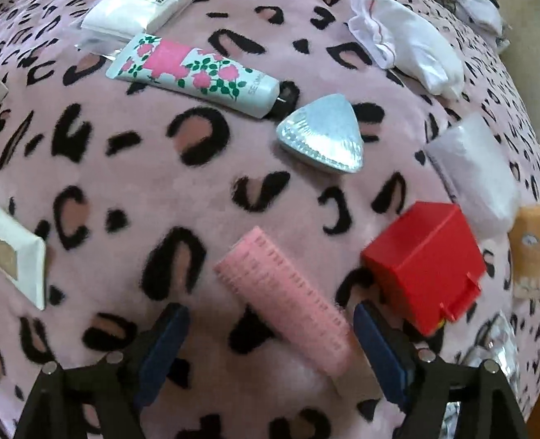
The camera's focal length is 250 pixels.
### Which one is closer up, the red box at 422,258 or the surface at 251,117?
The red box at 422,258.

### Please tell me the depth of the white cloth at 408,48 as seen from the camera. No need to be exact.
14 cm.

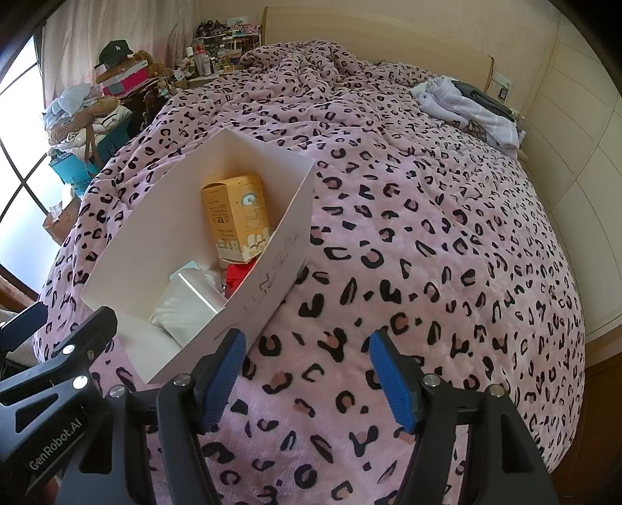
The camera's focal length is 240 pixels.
### Which one is closer up, the surface at 138,122 or the bed at 427,232?
The bed at 427,232.

### Please tell me the depth of the surface at 443,328 as seen from the camera. No need to be exact.
31 cm.

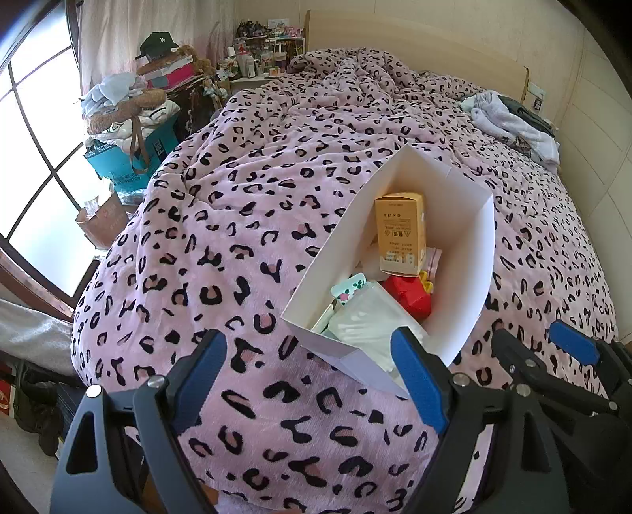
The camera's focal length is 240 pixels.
### Which one is closer up, the white box at 466,237 or the surface at 330,141?
The white box at 466,237.

### Please tell me the depth of the yellow carton at 401,233 as seen from the camera. No need to be exact.
23 cm.

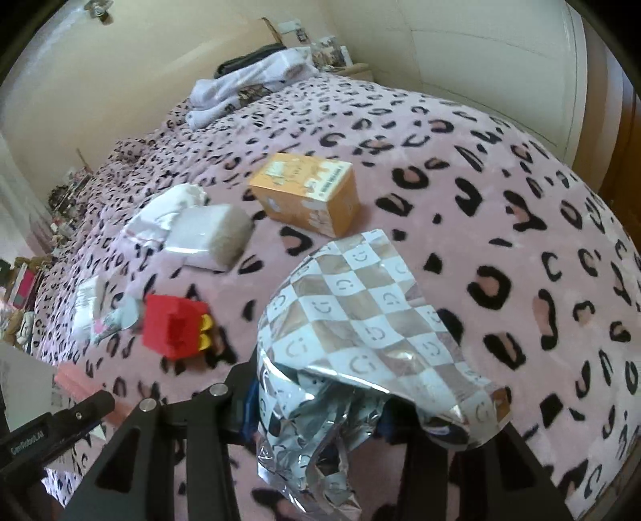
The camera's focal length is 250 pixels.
### Which one is closer up, the crumpled silver checkered foil bag at 361,333 or the surface at 294,139?
The crumpled silver checkered foil bag at 361,333.

### Please tell me the depth of the surface at 467,333 as seen from the camera. No need to be exact.
14 cm.

